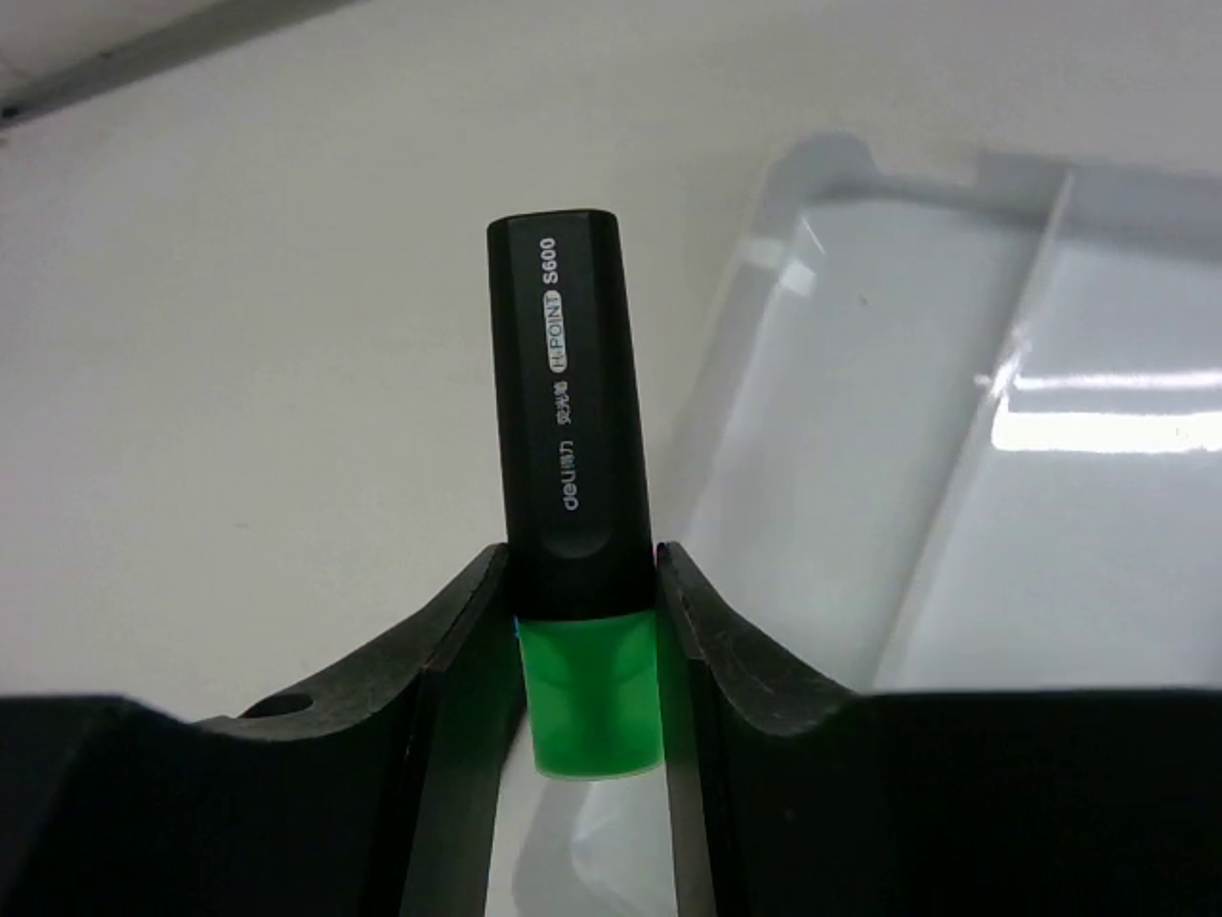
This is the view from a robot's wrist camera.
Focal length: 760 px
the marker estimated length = 10.1 centimetres
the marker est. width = 2.5 centimetres
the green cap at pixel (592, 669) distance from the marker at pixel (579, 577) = 1.6 centimetres
